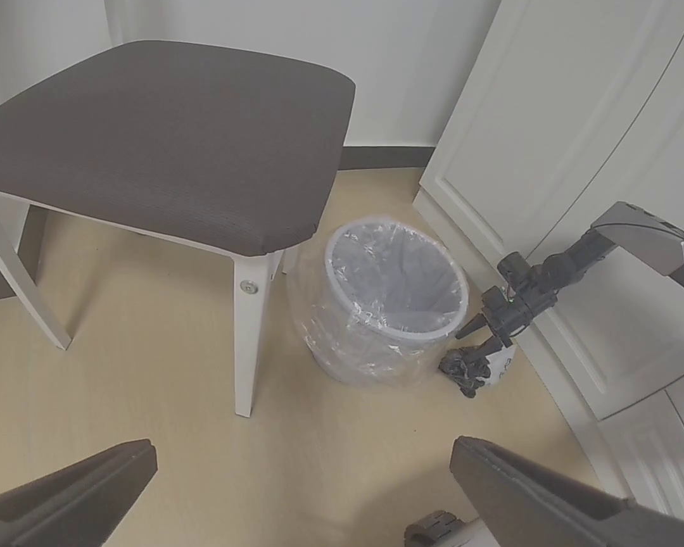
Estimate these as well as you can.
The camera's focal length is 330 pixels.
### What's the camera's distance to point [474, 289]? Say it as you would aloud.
thirty-five inches

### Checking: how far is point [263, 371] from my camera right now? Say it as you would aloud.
twenty-three inches

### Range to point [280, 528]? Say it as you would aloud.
sixteen inches

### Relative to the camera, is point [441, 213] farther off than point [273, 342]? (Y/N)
Y

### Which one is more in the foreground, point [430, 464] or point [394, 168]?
point [430, 464]

